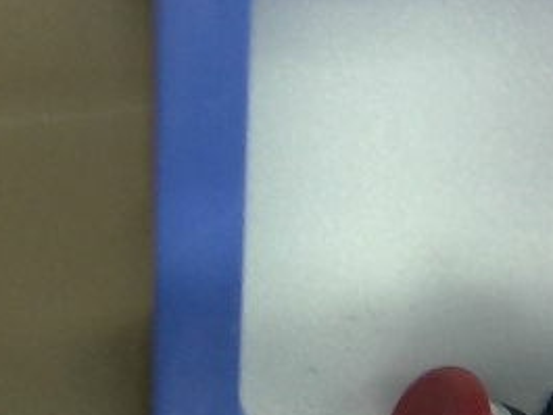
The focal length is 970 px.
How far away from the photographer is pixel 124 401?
0.881 feet

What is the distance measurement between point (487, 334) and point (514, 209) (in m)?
0.035

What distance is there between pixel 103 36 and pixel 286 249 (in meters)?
0.072

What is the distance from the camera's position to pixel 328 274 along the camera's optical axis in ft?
0.837

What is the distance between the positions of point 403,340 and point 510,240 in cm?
3.9

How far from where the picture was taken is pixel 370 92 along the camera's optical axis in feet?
0.803

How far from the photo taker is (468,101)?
25.1cm

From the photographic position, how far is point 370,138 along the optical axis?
0.248 meters

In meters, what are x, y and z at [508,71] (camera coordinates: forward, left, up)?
(0.251, -0.059, 0.035)

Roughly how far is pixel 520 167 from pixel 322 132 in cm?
5.4

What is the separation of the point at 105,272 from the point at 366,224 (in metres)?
0.070

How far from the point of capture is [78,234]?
25.4 cm

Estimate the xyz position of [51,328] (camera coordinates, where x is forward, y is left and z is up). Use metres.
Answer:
(0.259, 0.061, -0.033)

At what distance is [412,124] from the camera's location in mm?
249

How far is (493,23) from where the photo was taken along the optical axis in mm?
247

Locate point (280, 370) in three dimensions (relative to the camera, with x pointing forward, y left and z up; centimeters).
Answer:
(25.9, -0.1, -4.3)

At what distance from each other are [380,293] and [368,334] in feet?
0.039

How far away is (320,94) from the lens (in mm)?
242
